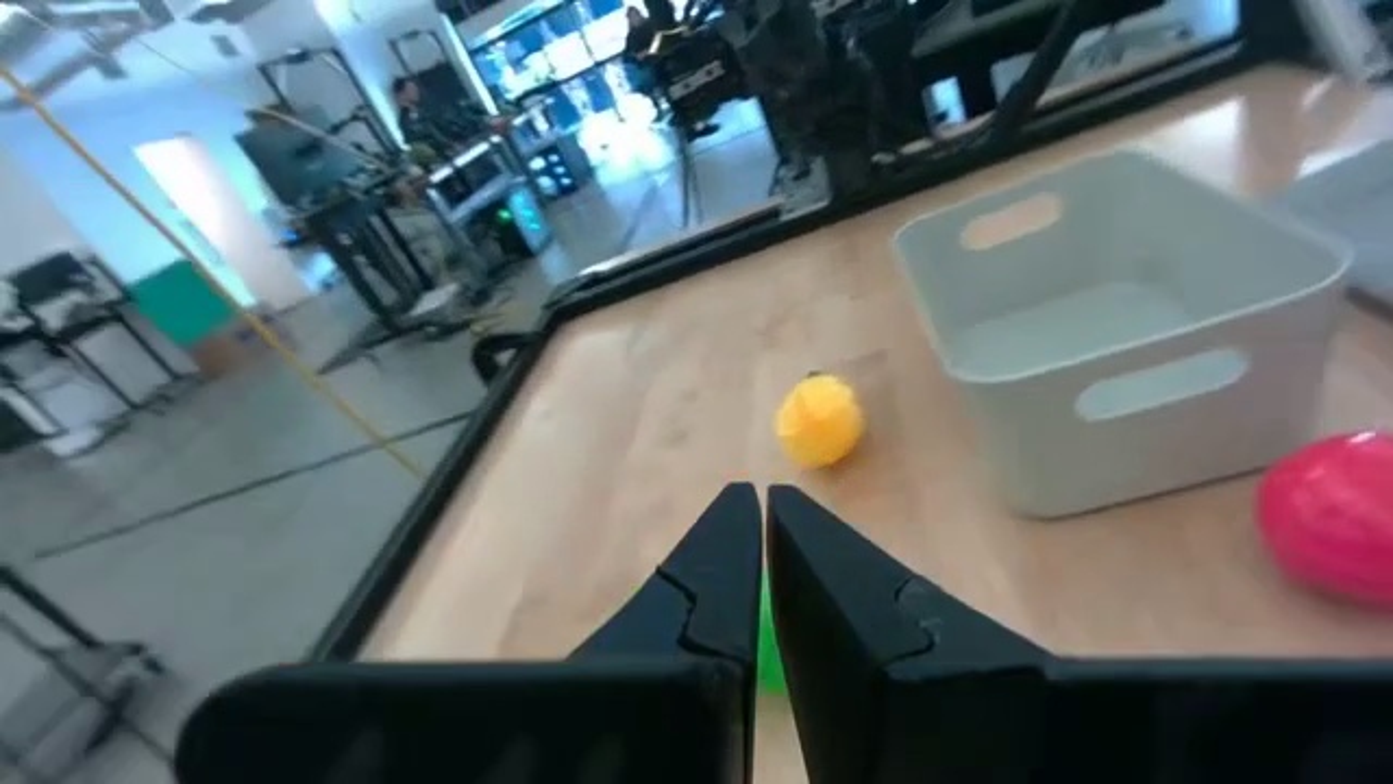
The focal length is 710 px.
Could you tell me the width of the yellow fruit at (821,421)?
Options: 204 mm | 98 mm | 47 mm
47 mm
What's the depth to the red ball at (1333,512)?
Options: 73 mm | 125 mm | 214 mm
214 mm
